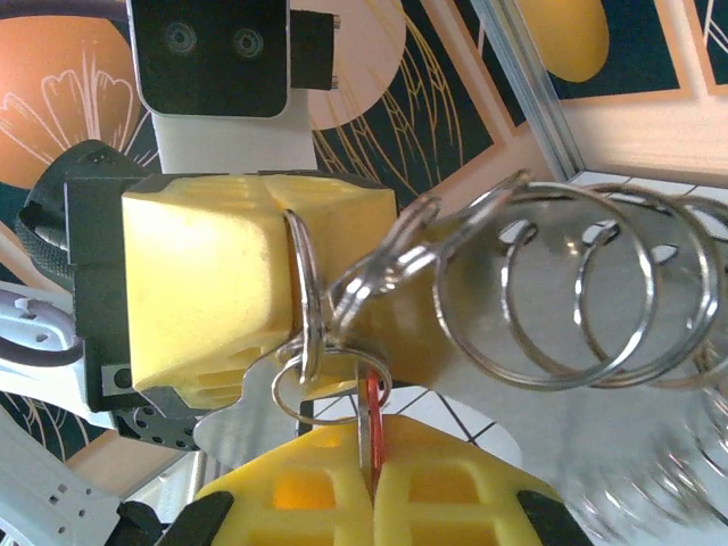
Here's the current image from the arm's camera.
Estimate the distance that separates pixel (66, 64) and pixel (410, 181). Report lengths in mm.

~497mm

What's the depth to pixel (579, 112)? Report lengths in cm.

Pixel (579, 112) sits about 68.2cm away.

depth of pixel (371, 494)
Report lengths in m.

That's 0.064m.

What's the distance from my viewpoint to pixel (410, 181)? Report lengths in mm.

727mm or so.

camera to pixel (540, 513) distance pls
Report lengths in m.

It's about 0.057m away.

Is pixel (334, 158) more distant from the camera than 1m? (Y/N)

N

